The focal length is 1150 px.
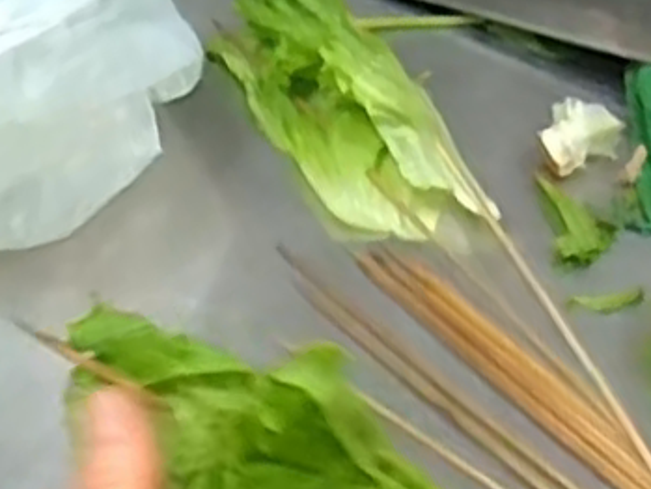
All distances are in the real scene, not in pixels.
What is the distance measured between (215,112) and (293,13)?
66 millimetres

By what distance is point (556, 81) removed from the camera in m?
0.620

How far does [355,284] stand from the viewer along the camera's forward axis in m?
0.534

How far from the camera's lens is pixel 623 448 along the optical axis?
45.5cm

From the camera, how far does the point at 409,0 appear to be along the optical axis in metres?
0.665

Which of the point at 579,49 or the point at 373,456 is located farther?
the point at 579,49

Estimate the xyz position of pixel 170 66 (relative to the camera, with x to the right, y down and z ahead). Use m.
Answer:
(-0.068, -0.078, 0.514)

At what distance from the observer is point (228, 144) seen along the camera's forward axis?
1.962 feet

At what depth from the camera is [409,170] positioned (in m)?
0.551

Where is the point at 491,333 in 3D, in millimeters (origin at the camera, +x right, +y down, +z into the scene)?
(74, 39, 505)

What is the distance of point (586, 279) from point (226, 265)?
0.561 ft

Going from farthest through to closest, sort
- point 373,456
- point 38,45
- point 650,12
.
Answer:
point 650,12
point 38,45
point 373,456

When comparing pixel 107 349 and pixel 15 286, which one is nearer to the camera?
pixel 107 349

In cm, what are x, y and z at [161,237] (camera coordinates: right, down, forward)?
(-8.0, -0.3, 57.1)

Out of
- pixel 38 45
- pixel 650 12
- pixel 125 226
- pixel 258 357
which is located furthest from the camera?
pixel 650 12

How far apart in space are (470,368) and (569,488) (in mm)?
71

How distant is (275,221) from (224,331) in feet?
0.217

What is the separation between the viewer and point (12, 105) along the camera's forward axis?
0.458 m

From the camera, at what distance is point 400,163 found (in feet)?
1.820

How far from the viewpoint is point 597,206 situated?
1.855 ft

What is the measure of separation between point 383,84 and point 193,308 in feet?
0.469

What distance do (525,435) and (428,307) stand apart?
78mm
